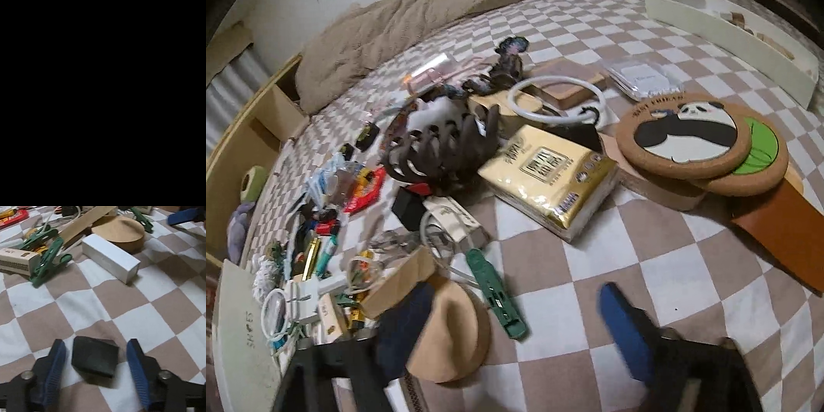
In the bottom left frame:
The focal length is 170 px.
Tell me how far into the scene the small black box located at <95, 360> sits, measured from the camera. Give it in centimeters.
9.8 centimeters.
Tell me if the small black box located at <95, 360> would slide into a 2 centimeters opening without touching the sides. Yes or no?
No.
Determine the distance from the white rectangular box located at <109, 258> to the round cork block located at <119, 233>. Give it in centimeters.
4.8 centimeters.
Distance of the round cork block located at <119, 233> from the lens? Give it in centimeters.
18.1 centimeters.
